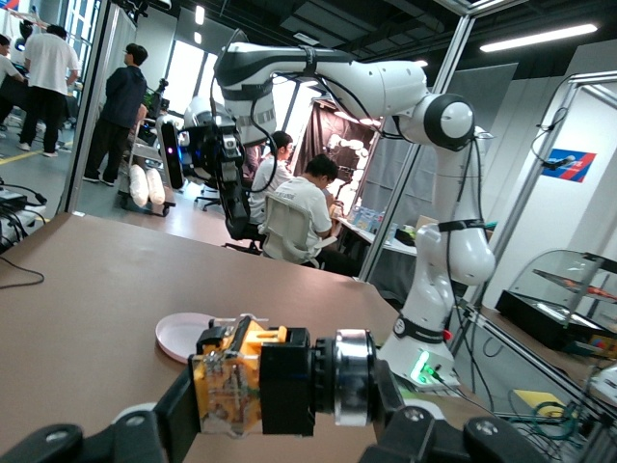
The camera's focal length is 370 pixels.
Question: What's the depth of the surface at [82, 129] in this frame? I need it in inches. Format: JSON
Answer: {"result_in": 48.1}

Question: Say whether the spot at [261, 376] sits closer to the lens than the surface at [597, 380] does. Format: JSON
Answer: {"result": true}

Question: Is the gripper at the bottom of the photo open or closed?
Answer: It can't be told for sure, because the gripper's finger tips aren't clearly in view.

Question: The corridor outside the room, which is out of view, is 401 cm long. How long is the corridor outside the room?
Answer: 401 cm

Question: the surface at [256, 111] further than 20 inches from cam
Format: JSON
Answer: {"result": true}

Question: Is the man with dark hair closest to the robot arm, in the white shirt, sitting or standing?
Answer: Sitting

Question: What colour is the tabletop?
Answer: Brown

